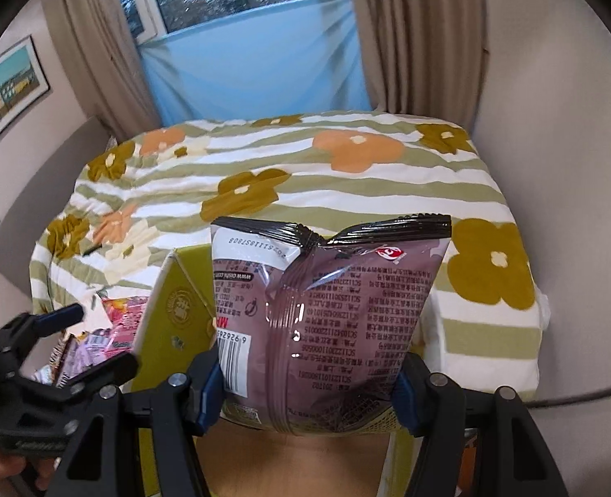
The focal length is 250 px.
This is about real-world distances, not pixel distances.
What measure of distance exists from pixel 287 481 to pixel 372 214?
23.60 inches

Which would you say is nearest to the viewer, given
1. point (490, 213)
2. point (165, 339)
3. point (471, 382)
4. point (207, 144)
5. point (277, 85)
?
point (165, 339)

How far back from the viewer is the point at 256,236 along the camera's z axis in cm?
10.3

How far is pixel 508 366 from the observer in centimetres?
35.0

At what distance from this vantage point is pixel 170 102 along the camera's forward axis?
123.2cm

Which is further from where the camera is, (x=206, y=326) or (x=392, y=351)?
(x=206, y=326)

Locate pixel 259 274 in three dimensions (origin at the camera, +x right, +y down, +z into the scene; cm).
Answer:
(-1.7, 1.0, 9.2)

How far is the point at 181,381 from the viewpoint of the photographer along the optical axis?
0.229 feet

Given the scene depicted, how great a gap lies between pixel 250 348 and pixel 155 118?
66.87 inches

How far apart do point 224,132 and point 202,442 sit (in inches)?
44.51

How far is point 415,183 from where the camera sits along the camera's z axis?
0.68 metres

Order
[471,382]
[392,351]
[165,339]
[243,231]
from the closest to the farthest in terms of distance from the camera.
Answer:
[392,351] → [243,231] → [165,339] → [471,382]

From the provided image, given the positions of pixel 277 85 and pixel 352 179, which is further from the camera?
pixel 277 85

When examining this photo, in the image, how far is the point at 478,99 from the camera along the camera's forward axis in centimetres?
81.9

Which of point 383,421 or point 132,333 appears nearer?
point 383,421

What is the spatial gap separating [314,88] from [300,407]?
1415mm

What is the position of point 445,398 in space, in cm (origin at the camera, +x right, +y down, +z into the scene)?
(4.4, 4.5, 5.9)

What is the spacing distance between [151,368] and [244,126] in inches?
43.51

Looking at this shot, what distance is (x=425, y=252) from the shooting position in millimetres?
86

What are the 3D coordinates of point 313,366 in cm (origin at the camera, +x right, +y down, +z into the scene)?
(0.3, 3.8, 7.6)

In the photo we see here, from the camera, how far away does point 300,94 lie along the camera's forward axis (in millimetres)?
1192

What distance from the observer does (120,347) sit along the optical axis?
241mm

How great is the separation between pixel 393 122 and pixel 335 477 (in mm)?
1116
